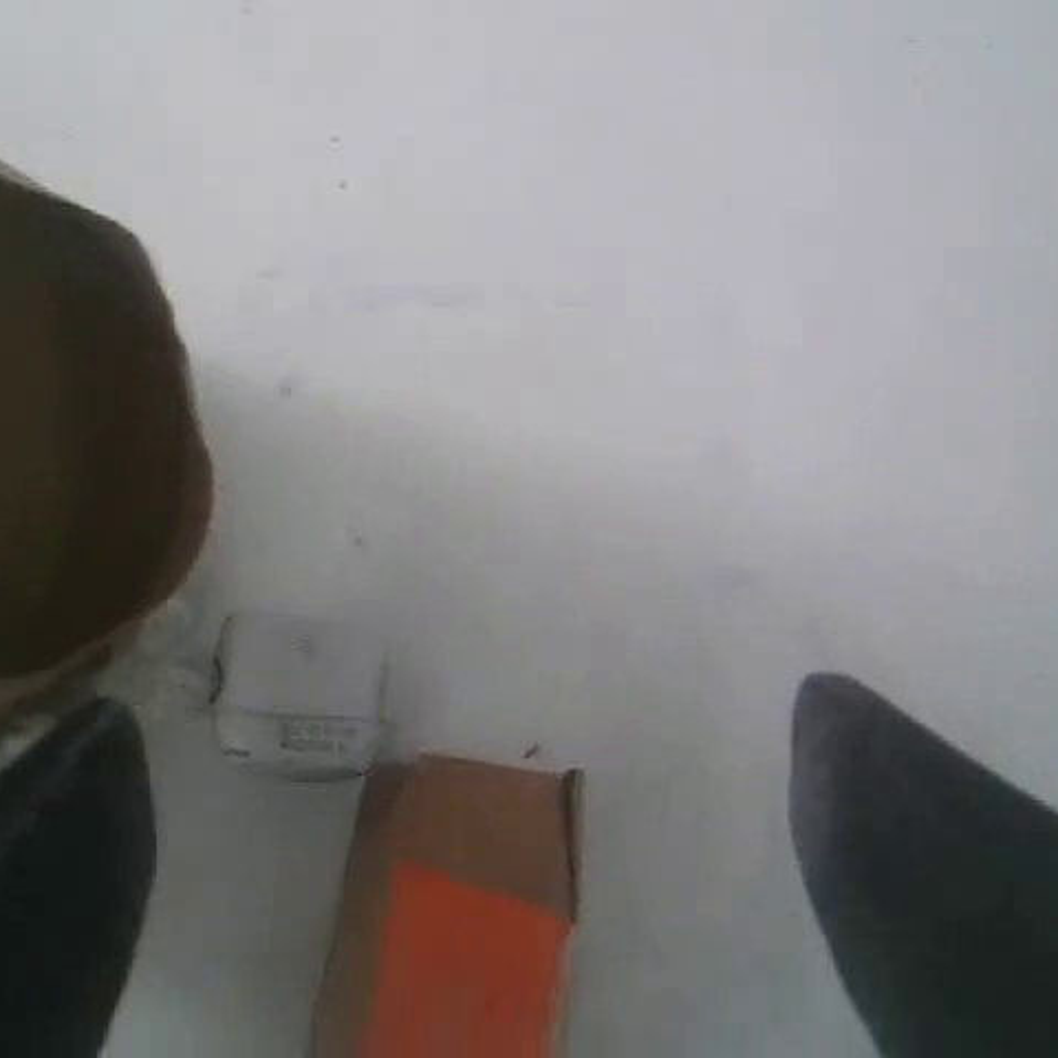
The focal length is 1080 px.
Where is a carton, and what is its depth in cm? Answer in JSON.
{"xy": [298, 695], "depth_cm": 30.7}
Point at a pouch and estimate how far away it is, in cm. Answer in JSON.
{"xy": [463, 929], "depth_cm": 26.4}
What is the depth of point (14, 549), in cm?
18.5
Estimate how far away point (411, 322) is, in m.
0.460
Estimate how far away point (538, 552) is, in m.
0.434
